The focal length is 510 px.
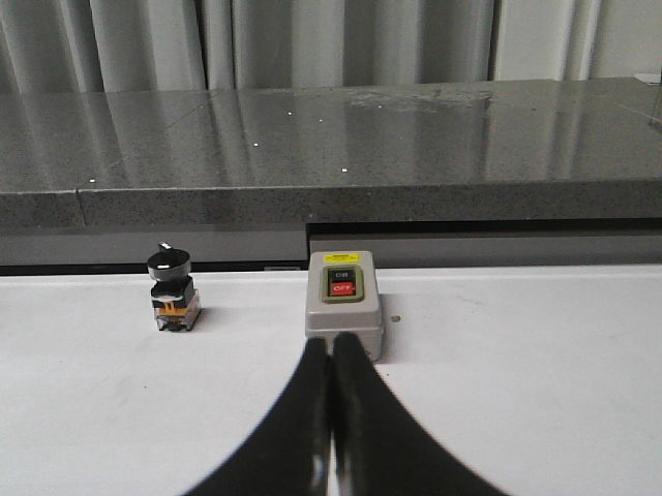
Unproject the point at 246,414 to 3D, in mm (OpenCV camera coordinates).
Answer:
(-56, 124, 356)

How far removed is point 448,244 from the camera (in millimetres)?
524

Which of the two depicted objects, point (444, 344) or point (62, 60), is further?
point (62, 60)

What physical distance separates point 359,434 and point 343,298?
316 mm

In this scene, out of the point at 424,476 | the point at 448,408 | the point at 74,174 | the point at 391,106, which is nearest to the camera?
the point at 424,476

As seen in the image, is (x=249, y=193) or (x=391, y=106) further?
(x=391, y=106)

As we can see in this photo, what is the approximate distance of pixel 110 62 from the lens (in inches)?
41.40

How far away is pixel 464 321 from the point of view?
1.454 ft

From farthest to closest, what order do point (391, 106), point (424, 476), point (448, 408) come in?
1. point (391, 106)
2. point (448, 408)
3. point (424, 476)

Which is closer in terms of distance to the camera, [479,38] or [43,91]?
[479,38]

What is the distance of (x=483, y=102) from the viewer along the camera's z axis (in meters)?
0.839

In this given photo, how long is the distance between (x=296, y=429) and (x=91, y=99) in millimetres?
1046

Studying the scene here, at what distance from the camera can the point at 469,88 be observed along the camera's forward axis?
3.190 ft

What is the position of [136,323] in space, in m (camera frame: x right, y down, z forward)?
(-0.172, 0.079, 0.458)

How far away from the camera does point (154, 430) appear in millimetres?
345

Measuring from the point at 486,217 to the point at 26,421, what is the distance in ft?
1.362

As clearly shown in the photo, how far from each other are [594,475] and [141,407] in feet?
0.970

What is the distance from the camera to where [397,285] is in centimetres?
50.1

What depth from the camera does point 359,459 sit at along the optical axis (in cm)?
6.9

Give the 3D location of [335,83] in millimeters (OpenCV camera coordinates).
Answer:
(17, -322, 1073)

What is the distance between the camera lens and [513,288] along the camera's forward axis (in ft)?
1.606

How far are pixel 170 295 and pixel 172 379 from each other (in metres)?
0.072

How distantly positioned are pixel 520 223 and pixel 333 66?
26.44 inches
